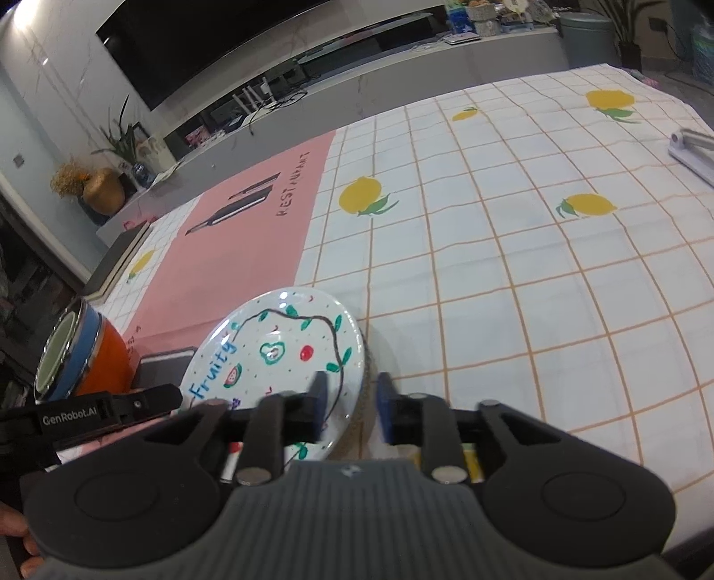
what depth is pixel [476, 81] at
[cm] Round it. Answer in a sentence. The depth of pixel [476, 81] is 119 centimetres.
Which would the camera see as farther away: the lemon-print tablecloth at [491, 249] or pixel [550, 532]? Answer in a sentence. Of the lemon-print tablecloth at [491, 249] and pixel [550, 532], the more distant from the viewpoint is the lemon-print tablecloth at [491, 249].
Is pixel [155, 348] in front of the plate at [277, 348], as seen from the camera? No
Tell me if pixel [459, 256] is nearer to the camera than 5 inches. No
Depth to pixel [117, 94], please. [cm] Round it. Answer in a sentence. Pixel [117, 94] sits 140 centimetres from the camera.
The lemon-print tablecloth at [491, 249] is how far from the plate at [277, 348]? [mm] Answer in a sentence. A straight line from the plate at [277, 348] to the lemon-print tablecloth at [491, 249] would be 166 millimetres long.
